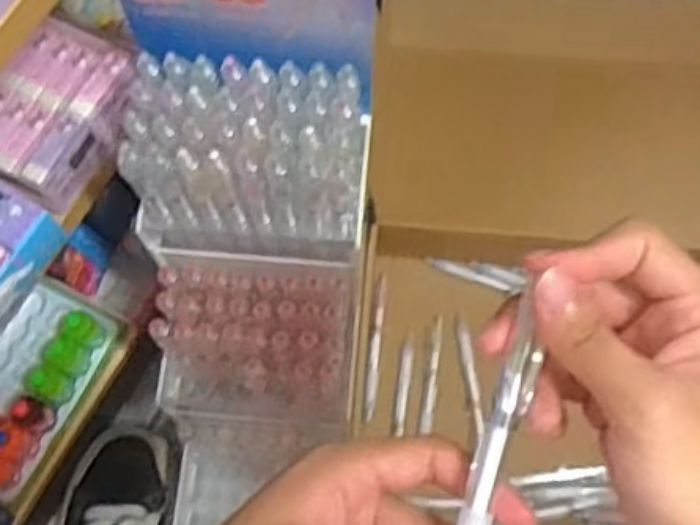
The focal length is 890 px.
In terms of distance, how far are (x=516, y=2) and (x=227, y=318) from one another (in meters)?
0.57

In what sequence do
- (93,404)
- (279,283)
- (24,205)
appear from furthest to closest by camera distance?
(93,404) → (279,283) → (24,205)

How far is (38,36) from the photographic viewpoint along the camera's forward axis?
1.861ft

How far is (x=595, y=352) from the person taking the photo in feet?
0.98

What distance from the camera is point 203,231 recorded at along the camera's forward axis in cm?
56.4

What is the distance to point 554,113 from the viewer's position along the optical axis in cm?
88.3

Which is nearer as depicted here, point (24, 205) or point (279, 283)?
point (24, 205)

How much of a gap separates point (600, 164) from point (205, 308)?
0.46 m

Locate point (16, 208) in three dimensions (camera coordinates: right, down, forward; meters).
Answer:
(-0.195, -0.032, 0.515)

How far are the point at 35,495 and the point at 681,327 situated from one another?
557 millimetres

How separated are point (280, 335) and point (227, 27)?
0.648 ft

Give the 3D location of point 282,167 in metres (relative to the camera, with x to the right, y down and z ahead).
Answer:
(-0.036, -0.051, 0.471)

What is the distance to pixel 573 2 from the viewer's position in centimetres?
97.4

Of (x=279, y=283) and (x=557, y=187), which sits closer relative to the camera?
(x=279, y=283)

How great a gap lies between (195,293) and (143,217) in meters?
0.07

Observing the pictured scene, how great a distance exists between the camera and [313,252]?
0.58 m

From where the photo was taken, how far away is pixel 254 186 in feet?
1.62

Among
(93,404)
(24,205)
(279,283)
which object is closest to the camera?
(24,205)

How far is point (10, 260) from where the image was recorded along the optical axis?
50.7 cm

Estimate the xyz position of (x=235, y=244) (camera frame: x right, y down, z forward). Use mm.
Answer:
(-76, -13, 588)

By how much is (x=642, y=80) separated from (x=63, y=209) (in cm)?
62.9

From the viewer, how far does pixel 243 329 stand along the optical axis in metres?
0.57
